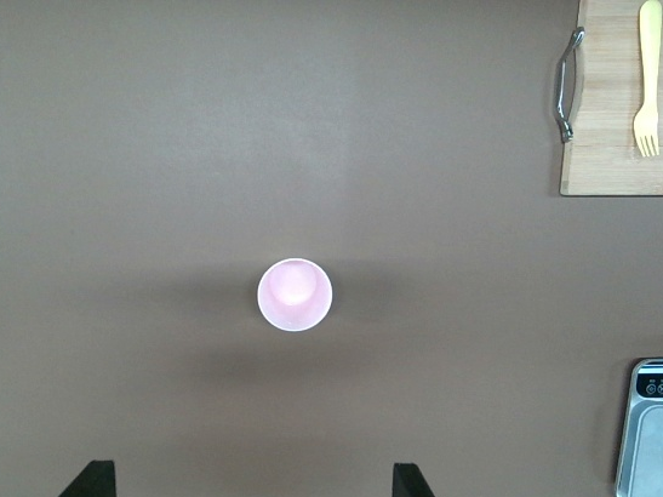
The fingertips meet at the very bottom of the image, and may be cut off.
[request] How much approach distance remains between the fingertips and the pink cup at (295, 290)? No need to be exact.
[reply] 0.40 meters
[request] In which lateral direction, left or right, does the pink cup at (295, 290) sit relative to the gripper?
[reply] right
